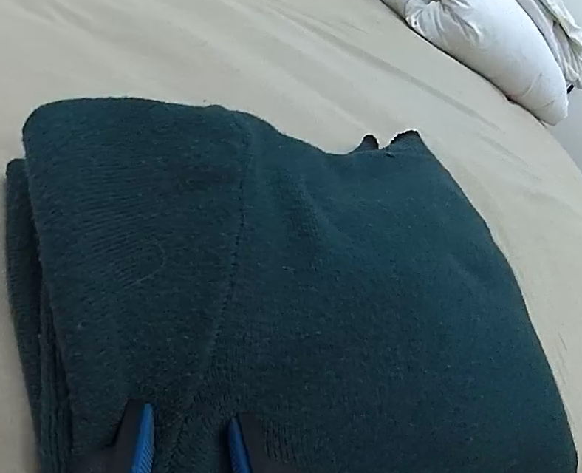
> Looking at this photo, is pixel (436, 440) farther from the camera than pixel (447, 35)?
no
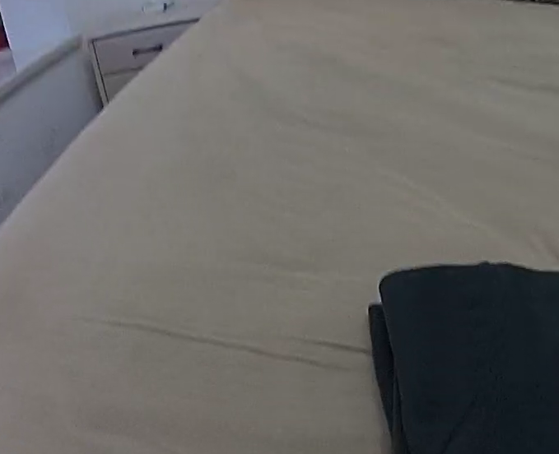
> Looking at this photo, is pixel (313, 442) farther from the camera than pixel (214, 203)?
no
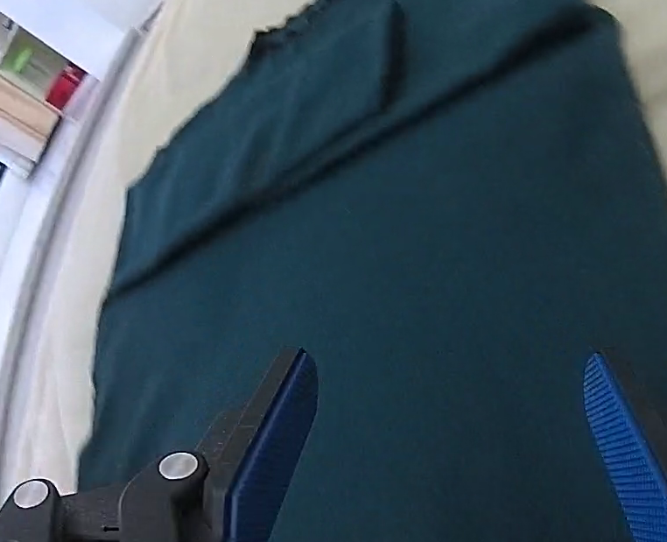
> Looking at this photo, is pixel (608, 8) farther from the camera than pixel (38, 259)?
no
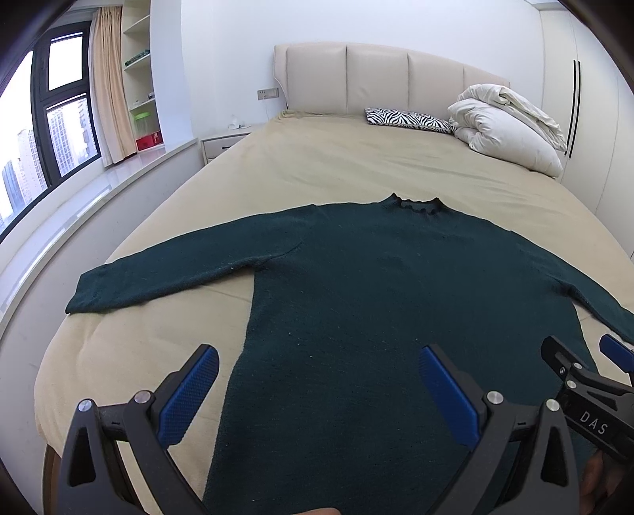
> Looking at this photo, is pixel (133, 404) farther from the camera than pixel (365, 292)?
no
